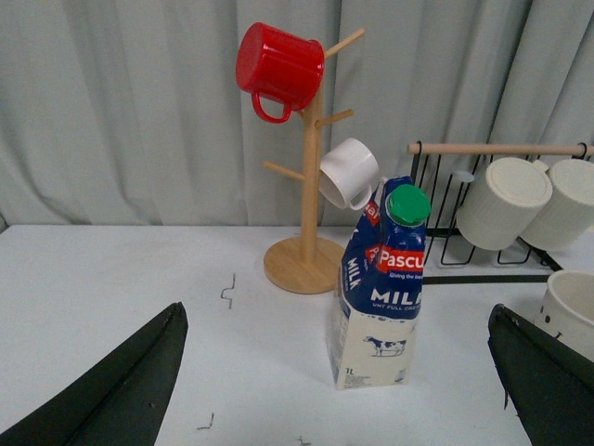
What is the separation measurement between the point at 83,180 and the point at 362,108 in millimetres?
426

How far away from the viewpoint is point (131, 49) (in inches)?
17.50

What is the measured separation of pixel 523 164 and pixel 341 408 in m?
0.35

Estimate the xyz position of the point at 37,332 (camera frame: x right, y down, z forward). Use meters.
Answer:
(-0.302, 0.120, 0.427)

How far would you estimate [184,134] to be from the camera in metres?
0.52

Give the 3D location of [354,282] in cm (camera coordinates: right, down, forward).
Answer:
(4.9, 4.7, 32.3)

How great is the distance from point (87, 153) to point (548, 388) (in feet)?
1.94

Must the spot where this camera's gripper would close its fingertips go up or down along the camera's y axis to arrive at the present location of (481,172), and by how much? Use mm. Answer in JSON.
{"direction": "up", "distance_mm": 91}

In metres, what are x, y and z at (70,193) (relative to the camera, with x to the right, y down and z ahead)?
(-0.360, -0.055, 0.583)

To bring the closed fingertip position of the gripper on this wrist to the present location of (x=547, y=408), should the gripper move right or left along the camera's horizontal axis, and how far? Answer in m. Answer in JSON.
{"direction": "right", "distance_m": 0.045}

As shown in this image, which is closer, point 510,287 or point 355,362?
point 355,362

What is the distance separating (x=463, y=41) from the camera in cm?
46.6

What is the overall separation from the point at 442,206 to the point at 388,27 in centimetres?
28.0

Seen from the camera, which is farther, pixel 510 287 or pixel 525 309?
pixel 510 287

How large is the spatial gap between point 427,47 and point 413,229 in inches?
12.34

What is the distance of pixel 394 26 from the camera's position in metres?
0.44

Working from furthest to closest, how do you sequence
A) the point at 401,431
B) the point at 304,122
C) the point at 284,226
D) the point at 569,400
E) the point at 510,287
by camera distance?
the point at 284,226 → the point at 510,287 → the point at 304,122 → the point at 401,431 → the point at 569,400

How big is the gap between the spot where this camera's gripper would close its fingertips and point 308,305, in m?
0.38

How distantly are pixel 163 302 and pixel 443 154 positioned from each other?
1.413ft

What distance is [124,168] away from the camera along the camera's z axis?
0.56 meters

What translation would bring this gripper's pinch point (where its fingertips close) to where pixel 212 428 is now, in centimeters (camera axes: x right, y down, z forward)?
(-8.5, 15.8, 22.9)

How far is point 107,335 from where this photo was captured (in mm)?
424

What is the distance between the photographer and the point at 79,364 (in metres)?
0.39

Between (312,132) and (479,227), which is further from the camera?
(479,227)

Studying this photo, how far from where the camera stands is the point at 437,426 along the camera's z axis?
0.34 m

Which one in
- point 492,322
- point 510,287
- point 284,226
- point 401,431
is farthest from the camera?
point 284,226

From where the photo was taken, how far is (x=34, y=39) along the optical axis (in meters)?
0.44
